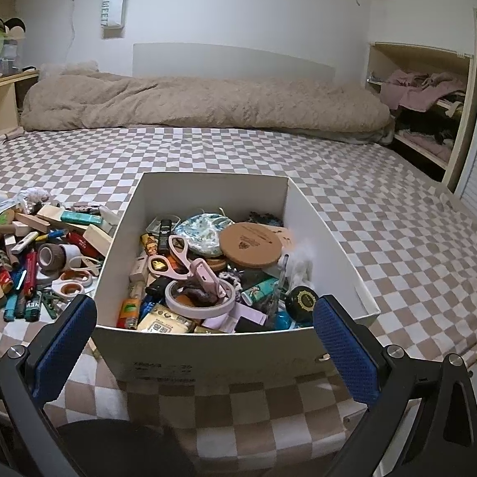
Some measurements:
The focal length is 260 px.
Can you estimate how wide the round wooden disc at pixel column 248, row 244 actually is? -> roughly 9.5 cm
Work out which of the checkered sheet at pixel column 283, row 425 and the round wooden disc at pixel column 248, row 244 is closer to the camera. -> the checkered sheet
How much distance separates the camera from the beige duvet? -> roughly 102.0 cm
